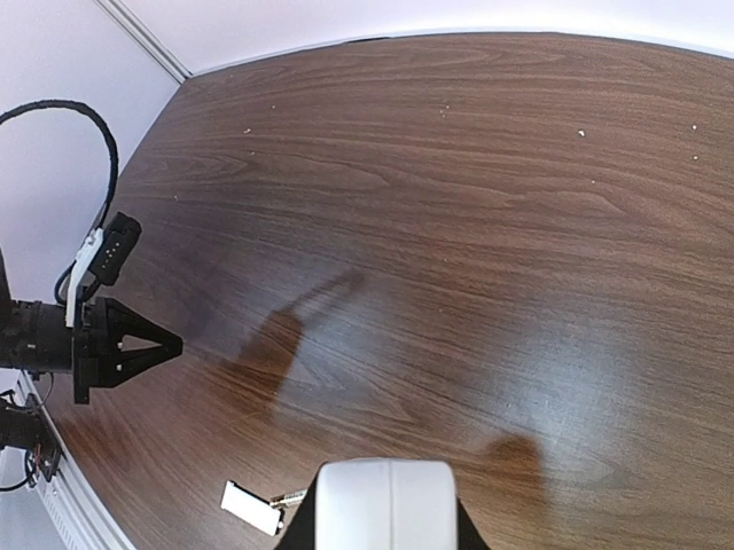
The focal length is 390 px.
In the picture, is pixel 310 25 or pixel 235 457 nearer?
pixel 235 457

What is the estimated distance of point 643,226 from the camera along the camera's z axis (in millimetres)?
241

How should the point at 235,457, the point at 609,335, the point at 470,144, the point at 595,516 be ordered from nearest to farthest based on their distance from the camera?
the point at 595,516, the point at 609,335, the point at 235,457, the point at 470,144

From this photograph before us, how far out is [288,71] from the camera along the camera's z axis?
1.729 feet

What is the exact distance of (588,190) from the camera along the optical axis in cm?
27.1

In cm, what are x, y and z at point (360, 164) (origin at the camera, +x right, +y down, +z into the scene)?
(-1.2, -10.8, 37.8)

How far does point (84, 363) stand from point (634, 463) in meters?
0.378

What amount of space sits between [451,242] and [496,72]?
0.210 meters

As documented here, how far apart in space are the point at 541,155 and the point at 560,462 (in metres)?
0.241

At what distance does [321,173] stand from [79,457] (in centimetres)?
50.0

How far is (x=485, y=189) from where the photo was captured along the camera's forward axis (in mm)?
309

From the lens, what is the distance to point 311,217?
1.227 ft

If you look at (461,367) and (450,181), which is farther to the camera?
(450,181)

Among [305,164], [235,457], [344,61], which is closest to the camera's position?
[235,457]

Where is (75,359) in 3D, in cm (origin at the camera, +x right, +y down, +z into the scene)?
(-21.3, 6.2, 21.7)

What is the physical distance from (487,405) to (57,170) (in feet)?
2.665

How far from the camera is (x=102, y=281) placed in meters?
0.238

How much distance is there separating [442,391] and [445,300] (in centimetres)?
6.7

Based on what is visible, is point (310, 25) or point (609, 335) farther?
point (310, 25)

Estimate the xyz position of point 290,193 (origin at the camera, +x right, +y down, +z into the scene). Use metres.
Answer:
(-0.087, -0.084, 0.401)

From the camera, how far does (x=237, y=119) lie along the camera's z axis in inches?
20.57

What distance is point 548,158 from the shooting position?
29.7 centimetres

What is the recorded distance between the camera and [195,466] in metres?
0.309
